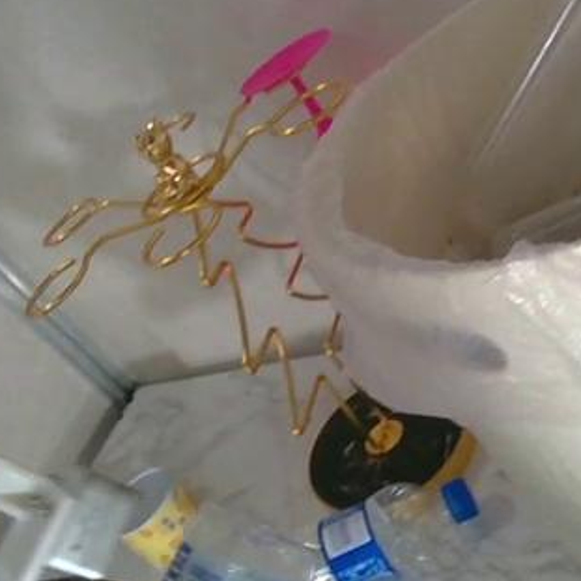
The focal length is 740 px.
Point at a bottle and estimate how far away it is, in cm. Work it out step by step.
Location: (410, 533)
Edge pixels: (391, 487), (409, 580)
Apparent size = √((409 - 391)² + (580 - 487)²) = 95 px
Physical size ≈ 7.0 cm
Distance from the camera = focal length × physical size / apparent size = 740 × 7.0 / 95 = 54.5 cm
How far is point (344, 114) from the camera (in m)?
0.378
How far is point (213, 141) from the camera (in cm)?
65.4
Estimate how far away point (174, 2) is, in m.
0.561
